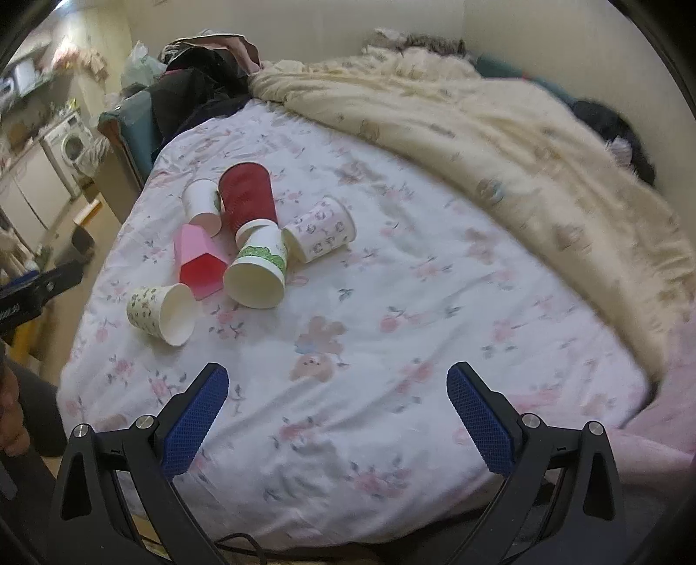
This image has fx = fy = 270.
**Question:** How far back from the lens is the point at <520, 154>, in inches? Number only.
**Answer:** 16.3

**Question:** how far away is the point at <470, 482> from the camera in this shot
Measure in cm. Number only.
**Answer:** 16.8

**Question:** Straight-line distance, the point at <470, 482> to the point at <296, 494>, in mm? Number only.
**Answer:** 156

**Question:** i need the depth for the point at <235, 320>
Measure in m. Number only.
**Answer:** 0.300

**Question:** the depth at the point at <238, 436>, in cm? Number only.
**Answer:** 21.0

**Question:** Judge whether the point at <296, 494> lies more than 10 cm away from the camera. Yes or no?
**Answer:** yes

